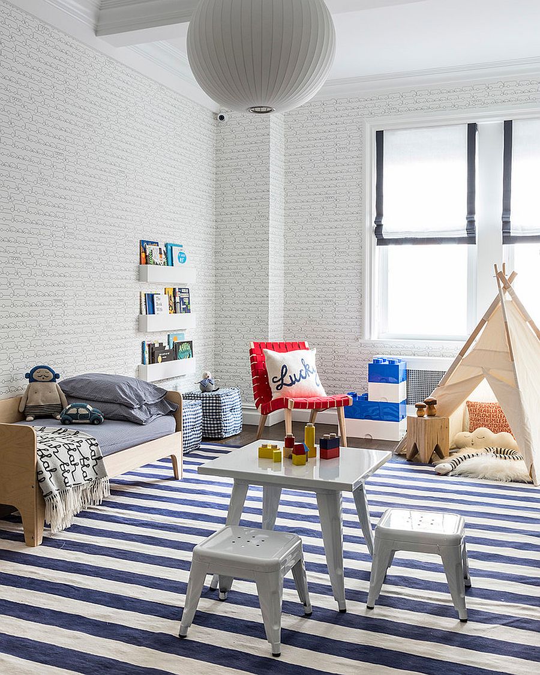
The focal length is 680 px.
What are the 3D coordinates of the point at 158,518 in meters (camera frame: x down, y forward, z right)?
(0.95, 3.58, -0.59)

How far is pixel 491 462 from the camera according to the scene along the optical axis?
4562 mm

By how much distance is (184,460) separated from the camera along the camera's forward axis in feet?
16.0

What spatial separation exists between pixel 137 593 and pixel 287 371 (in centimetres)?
278

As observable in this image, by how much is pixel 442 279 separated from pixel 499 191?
0.89 meters

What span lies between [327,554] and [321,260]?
4166 millimetres

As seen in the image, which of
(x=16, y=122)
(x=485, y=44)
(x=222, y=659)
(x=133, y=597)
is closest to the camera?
(x=222, y=659)

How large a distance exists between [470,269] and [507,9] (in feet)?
6.95

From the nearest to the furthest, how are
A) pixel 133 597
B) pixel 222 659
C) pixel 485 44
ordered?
pixel 222 659 < pixel 133 597 < pixel 485 44

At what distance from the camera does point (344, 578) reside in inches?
106

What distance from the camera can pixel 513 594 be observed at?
104 inches

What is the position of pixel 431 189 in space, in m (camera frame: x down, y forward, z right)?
(-1.31, 6.00, 1.43)

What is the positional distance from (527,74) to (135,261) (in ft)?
11.8

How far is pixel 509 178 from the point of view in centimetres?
575

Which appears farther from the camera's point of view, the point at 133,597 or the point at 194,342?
the point at 194,342

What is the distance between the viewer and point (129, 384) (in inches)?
167

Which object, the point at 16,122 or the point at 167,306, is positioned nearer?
the point at 16,122

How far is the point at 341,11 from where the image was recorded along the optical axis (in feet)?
13.9

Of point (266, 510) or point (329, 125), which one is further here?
point (329, 125)

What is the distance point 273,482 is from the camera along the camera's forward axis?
8.62ft

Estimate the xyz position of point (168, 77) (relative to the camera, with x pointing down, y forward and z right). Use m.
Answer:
(-2.13, 5.55, -0.83)

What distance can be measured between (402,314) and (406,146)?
151cm

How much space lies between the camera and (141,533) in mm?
3348
